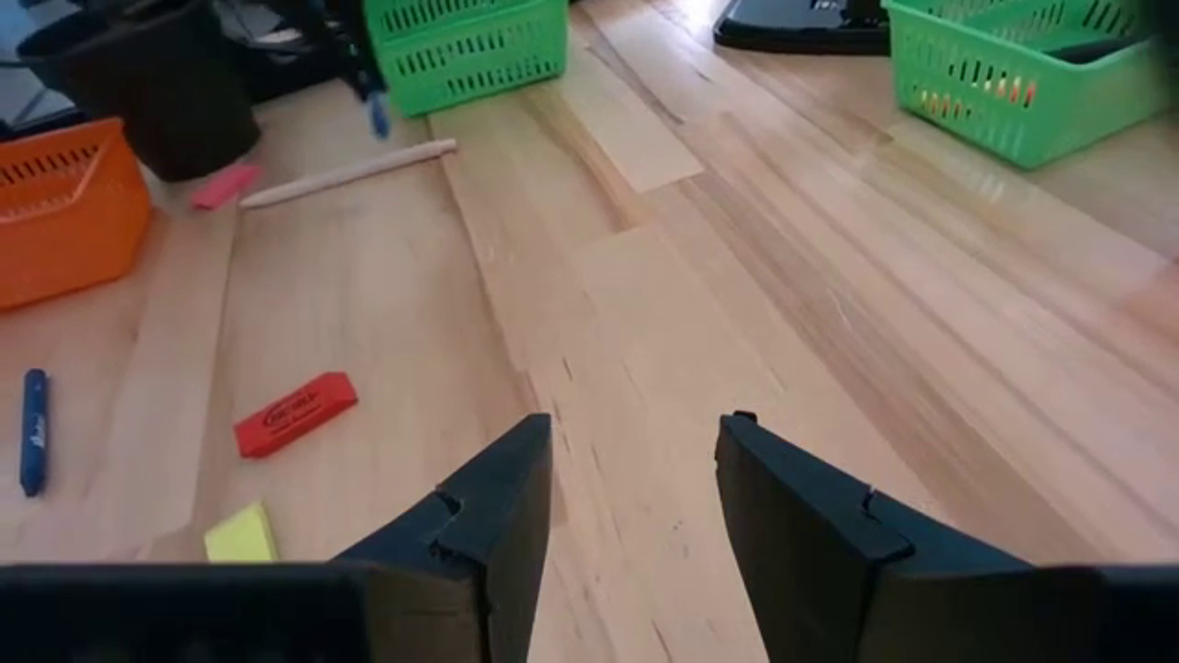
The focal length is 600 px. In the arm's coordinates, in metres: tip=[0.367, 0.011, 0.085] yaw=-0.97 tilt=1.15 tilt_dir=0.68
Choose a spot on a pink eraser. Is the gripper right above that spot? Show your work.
Pink eraser: at (231, 181)
Spot straight below the gripper: (682, 623)
Error right in the image ≈ -0.279 m
Error up in the image ≈ 0.306 m
Image right, in the arm's axes = (cos(yaw), sin(yaw)) = (cos(-0.97), sin(-0.97)) = (0.565, -0.825)
Image up, in the arm's axes = (-sin(yaw), cos(yaw)) = (0.825, 0.565)
Move = error right × image right + error up × image up = -0.279 × (0.565, -0.825) + 0.306 × (0.825, 0.565) = (0.095, 0.403) m
Goal = tip + move = (0.367, 0.011) + (0.095, 0.403) = (0.462, 0.414) m
Length of the move = √(0.095² + 0.403²) = 0.414 m
Lined up (within 0.02 m)? 0.414 ≥ 0.02, so no
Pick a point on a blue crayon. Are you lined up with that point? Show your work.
Blue crayon: at (34, 426)
Spot straight below the gripper: (682, 623)
Error right in the image ≈ -0.289 m
Error up in the image ≈ 0.101 m
Image right, in the arm's axes = (cos(yaw), sin(yaw)) = (cos(-0.97), sin(-0.97)) = (0.565, -0.825)
Image up, in the arm's axes = (-sin(yaw), cos(yaw)) = (0.825, 0.565)
Move = error right × image right + error up × image up = -0.289 × (0.565, -0.825) + 0.101 × (0.825, 0.565) = (-0.080, 0.295) m
Goal = tip + move = (0.367, 0.011) + (-0.080, 0.295) = (0.287, 0.306) m
Length of the move = √((-0.080)² + 0.295²) = 0.306 m
Lined up (within 0.02 m)? 0.306 ≥ 0.02, so no
